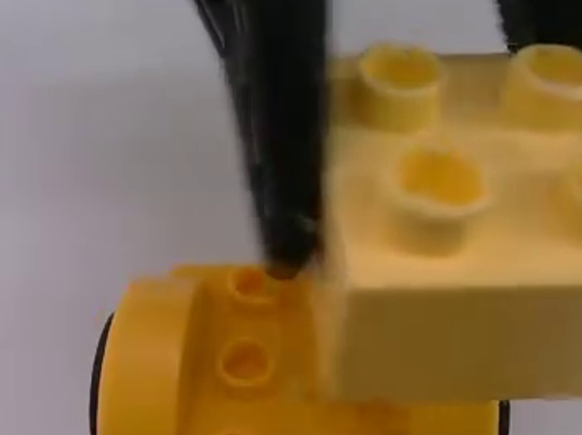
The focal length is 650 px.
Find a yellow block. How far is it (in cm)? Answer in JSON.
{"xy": [514, 254], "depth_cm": 5.5}
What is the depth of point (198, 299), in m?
0.10
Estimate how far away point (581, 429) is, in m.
0.12
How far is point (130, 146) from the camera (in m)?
0.17
